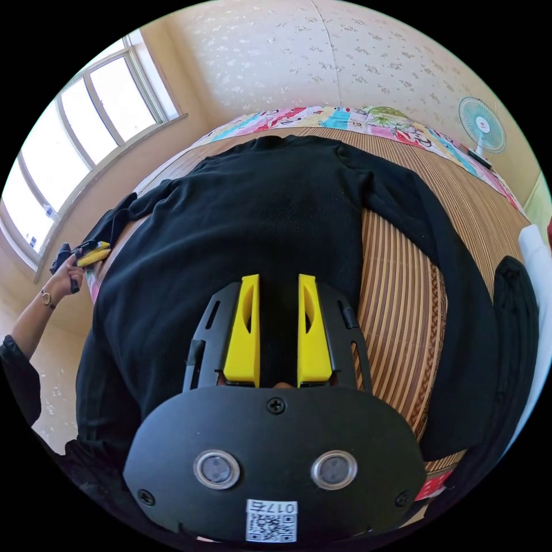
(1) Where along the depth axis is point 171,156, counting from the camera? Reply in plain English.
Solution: Looks like 42.9in.
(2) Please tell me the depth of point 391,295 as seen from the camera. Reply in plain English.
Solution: Estimated at 6.1in.
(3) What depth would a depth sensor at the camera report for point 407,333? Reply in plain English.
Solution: Its depth is about 5.2in.
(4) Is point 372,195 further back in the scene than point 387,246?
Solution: Yes
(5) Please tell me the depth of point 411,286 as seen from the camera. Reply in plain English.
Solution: Looks like 6.0in.
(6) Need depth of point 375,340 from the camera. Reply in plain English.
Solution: Roughly 5.5in.
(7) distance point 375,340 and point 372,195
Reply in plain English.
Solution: Approximately 8.9in.
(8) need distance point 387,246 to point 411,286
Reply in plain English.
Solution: Somewhere around 2.4in.
